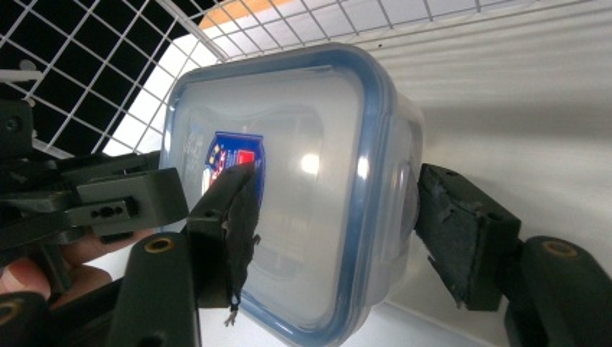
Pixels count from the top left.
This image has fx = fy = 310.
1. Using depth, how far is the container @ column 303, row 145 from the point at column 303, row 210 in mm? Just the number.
17
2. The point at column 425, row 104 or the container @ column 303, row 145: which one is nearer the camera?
container @ column 303, row 145
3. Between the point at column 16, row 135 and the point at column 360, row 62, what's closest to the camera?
point at column 360, row 62
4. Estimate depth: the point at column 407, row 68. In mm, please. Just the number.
175
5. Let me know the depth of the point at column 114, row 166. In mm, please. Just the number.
181
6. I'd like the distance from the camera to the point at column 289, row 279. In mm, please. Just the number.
85
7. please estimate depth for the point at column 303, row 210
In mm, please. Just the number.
82
